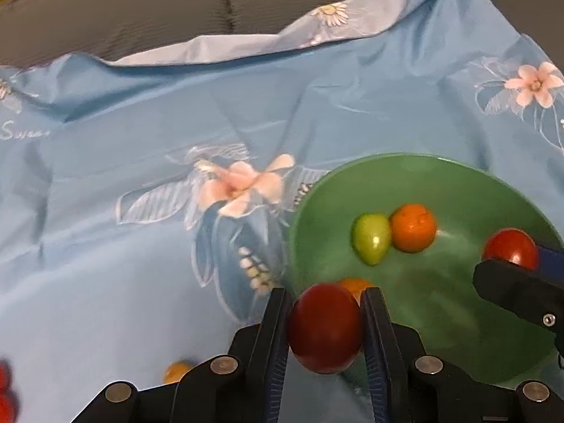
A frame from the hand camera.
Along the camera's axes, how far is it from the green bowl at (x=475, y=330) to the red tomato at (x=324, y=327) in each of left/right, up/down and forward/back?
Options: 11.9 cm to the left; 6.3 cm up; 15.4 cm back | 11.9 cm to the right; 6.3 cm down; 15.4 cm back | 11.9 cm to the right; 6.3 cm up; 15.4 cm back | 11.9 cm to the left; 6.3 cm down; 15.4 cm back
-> 11.9 cm to the left; 6.3 cm up; 15.4 cm back
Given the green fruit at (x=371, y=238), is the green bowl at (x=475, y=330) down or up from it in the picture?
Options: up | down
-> down
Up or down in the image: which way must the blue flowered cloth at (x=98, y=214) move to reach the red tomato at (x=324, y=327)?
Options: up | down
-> down
